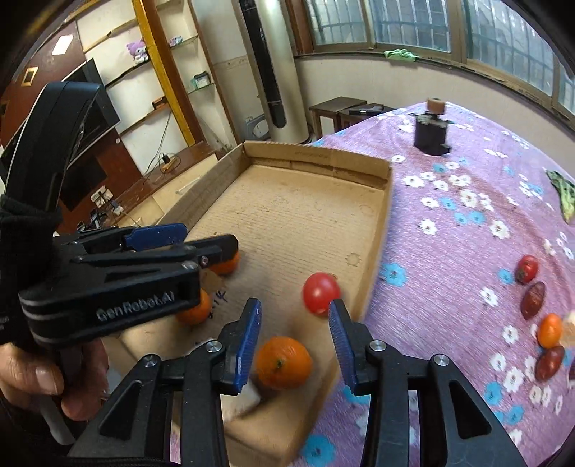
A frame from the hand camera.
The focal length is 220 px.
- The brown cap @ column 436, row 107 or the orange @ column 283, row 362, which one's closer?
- the orange
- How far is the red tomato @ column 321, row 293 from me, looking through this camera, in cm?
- about 15.2 cm
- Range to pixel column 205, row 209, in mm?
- about 253 mm
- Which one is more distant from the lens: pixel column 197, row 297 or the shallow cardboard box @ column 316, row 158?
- the shallow cardboard box @ column 316, row 158
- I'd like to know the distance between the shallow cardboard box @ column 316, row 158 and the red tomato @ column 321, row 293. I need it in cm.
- about 17.7 cm
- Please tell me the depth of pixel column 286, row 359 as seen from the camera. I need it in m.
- about 0.121 m
